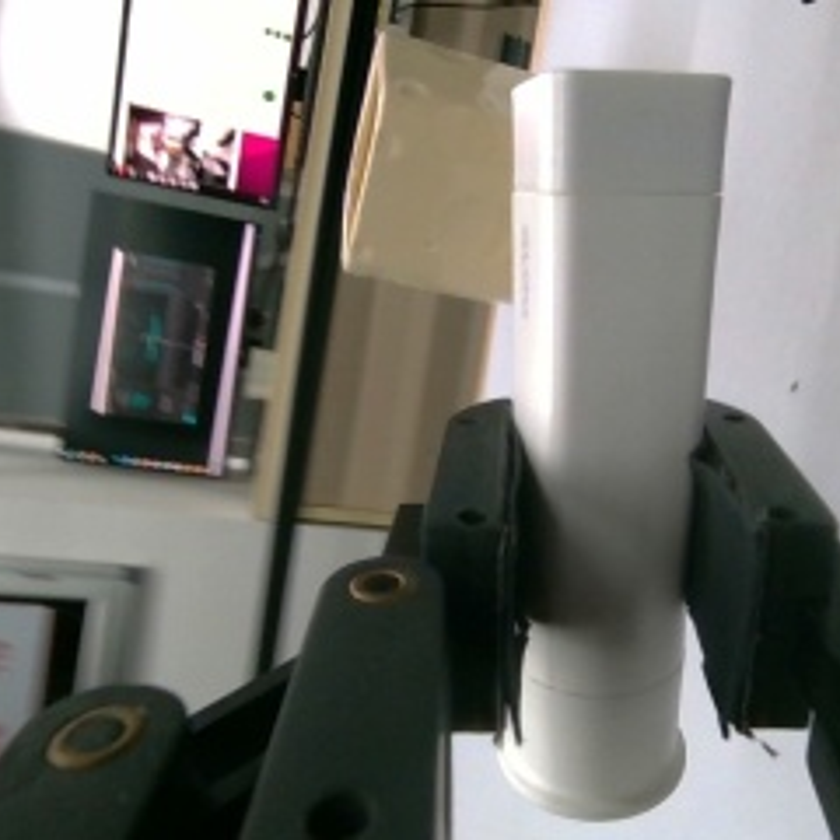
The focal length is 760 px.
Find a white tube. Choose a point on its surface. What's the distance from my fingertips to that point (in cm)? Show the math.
Where the fingertips would meet: pixel (584, 470), depth ≈ 11.4 cm
White tube: pixel (617, 162), depth ≈ 8.0 cm
Ahead = object depth − fingertip depth = 8.0 − 11.4 = -3.4 cm
Right of the fingertips ≈ 0.1 cm
Down from the fingertips ≈ -3.4 cm
Straight-line distance = √(ahead² + right² + down²) = √((-3.4)² + 0.1² + (-3.4)²) = 4.8 cm
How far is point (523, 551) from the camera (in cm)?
9.6
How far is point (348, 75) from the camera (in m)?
1.124
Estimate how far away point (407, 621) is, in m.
0.066
